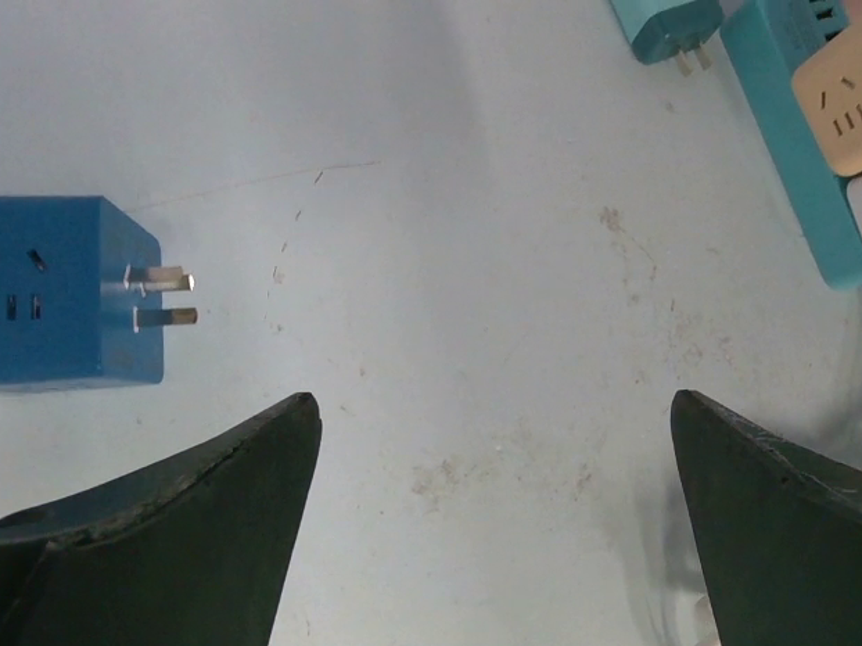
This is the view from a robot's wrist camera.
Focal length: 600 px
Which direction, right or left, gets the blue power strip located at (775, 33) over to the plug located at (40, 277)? left
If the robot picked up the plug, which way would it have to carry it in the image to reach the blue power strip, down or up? up
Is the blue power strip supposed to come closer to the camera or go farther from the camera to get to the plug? closer
